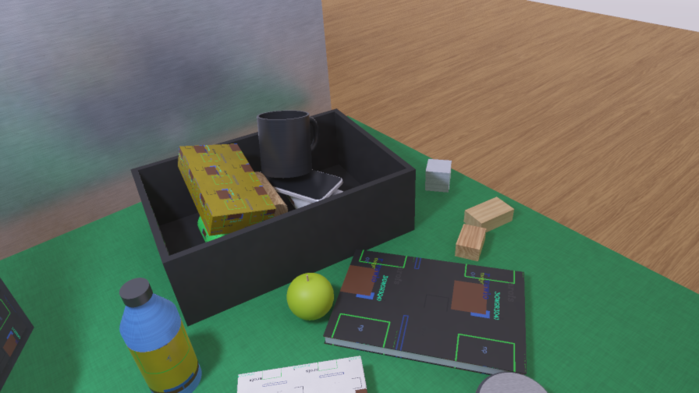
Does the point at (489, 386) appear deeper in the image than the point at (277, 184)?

No

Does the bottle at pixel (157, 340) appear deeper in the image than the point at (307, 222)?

No

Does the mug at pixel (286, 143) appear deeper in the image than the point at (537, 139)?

No

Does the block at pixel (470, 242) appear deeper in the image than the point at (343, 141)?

No

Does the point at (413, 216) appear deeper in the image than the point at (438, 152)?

No

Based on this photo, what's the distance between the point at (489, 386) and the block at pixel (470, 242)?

roughly 0.249 m

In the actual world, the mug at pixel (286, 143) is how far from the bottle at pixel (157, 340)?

About 0.352 m, straight-line.

